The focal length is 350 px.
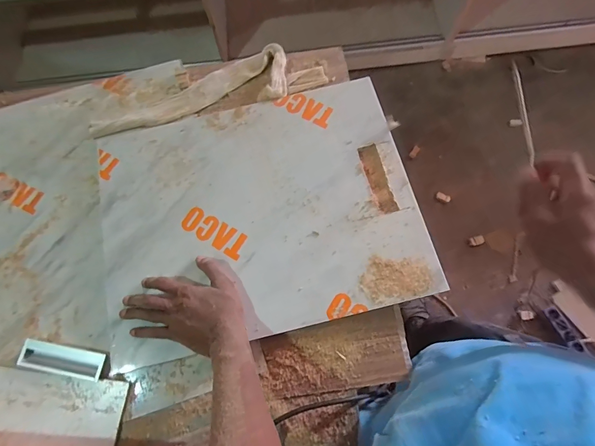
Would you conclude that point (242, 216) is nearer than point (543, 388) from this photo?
No

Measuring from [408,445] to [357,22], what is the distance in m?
1.836

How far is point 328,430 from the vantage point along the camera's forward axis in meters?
0.484

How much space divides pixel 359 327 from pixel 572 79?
1.864 metres

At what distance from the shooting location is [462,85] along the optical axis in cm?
170.6

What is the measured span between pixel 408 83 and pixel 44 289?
1.682 m

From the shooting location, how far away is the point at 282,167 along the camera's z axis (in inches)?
23.42

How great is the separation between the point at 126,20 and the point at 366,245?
221.1cm

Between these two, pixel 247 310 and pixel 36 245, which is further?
pixel 36 245

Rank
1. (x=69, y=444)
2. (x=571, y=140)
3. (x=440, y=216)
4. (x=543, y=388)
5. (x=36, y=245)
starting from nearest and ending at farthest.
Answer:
(x=543, y=388) → (x=69, y=444) → (x=36, y=245) → (x=440, y=216) → (x=571, y=140)

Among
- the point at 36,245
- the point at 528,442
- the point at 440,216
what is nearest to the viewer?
the point at 528,442

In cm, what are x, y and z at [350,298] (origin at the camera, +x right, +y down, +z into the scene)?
(7.8, 11.0, 51.6)

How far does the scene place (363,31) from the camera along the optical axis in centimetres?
173.3

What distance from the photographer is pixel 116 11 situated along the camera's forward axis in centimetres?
208.8

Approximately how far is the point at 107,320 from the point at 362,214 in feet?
1.390

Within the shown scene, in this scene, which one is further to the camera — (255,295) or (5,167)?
(5,167)

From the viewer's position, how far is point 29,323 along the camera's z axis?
0.556 m

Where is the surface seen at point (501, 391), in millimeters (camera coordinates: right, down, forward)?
(157, 130, 275)

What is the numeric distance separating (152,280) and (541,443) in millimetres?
474

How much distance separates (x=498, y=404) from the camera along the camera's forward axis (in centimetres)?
26.7

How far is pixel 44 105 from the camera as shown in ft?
2.311

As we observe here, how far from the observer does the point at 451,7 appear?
1.613 m

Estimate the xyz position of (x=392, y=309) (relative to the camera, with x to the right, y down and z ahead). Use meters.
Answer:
(0.142, 0.130, 0.532)
